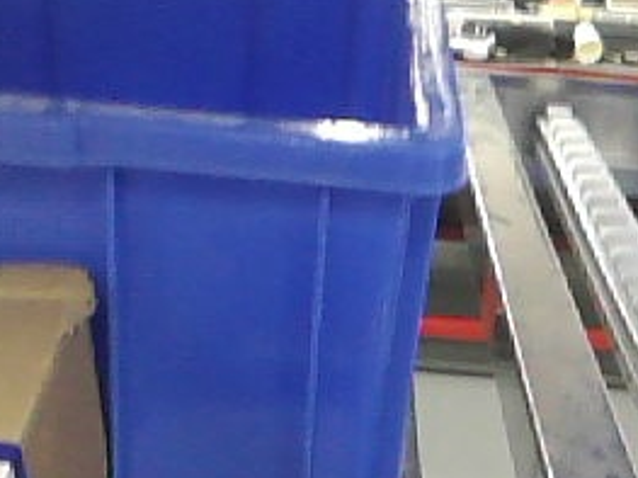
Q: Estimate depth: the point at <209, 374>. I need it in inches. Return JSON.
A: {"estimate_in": 15.7}
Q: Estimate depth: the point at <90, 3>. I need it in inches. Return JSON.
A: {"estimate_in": 31.1}
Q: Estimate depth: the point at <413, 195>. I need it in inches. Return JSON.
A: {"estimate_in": 14.8}
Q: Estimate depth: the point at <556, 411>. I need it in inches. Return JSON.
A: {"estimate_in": 20.5}
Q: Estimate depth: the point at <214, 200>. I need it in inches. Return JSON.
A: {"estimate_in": 14.7}
